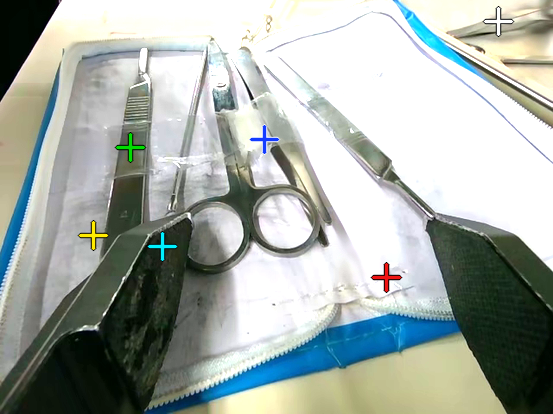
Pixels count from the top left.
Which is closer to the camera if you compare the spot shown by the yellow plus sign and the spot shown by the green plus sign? The spot shown by the yellow plus sign
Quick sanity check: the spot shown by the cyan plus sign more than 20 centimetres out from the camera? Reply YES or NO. NO
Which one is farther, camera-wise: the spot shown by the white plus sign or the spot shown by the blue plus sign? The spot shown by the white plus sign
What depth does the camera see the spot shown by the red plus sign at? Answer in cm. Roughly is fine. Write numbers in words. Nine centimetres
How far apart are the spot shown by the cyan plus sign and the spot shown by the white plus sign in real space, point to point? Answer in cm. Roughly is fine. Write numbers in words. Twenty-three centimetres
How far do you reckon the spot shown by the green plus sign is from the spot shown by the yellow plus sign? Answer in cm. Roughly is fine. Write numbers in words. Four centimetres
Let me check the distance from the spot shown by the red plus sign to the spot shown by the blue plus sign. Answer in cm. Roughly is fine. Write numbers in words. Six centimetres
